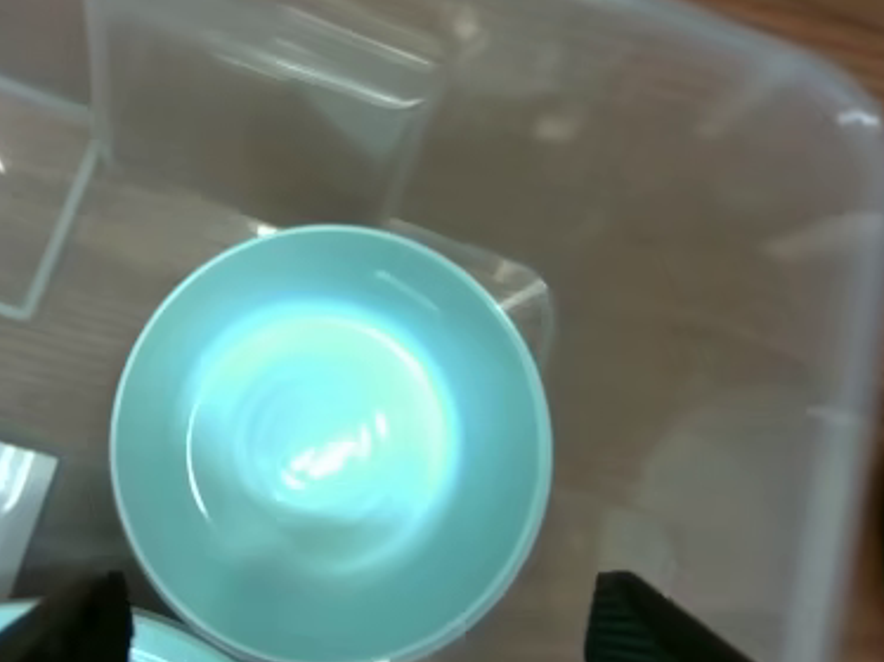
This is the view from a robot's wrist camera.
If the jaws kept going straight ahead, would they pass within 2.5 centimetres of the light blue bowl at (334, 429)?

No

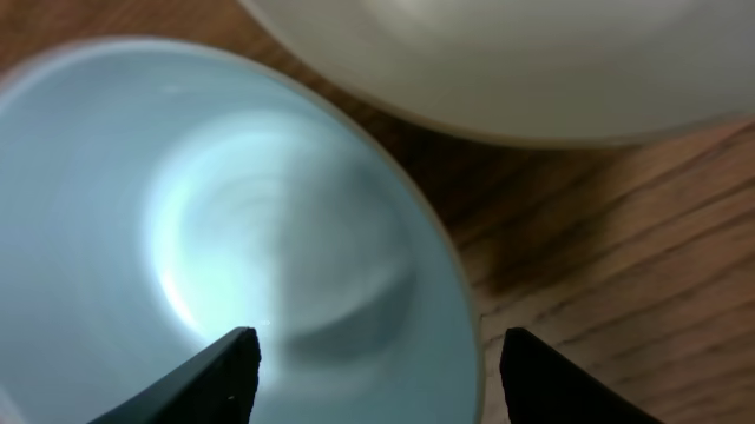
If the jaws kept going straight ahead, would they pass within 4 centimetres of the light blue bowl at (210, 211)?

No

